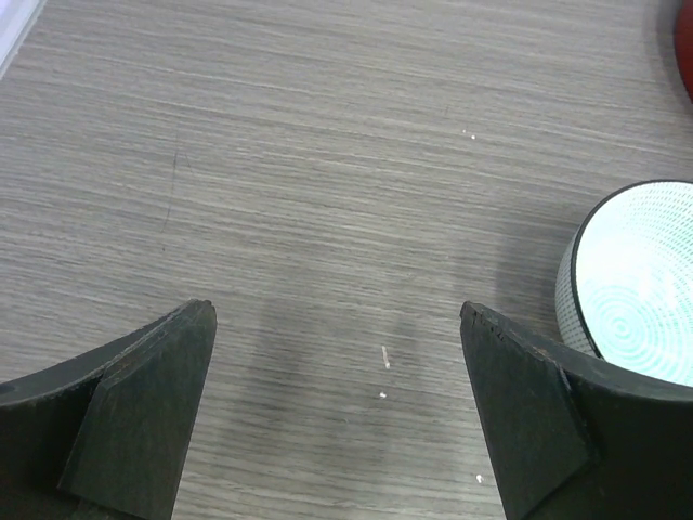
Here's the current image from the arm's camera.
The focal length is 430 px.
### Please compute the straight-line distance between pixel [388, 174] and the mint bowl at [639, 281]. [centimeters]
Straight line: 13.9 cm.

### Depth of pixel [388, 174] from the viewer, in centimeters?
Maybe 24.2 cm.

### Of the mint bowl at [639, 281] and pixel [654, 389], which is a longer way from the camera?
It's the mint bowl at [639, 281].

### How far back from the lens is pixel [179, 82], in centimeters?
25.6 cm.

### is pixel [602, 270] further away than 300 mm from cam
no

